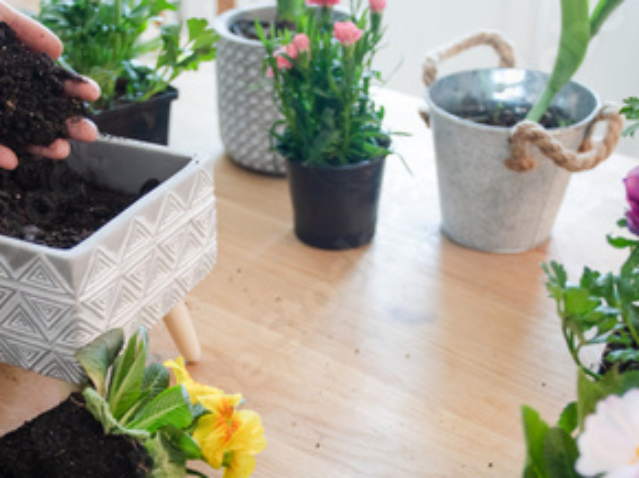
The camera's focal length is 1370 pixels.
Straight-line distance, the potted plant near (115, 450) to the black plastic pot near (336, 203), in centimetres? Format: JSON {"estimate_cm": 40.6}
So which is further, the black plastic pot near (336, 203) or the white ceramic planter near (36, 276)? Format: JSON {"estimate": "black plastic pot"}
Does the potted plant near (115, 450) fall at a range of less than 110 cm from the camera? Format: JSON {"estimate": true}
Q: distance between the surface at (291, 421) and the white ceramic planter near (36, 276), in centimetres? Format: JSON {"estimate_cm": 23.2}
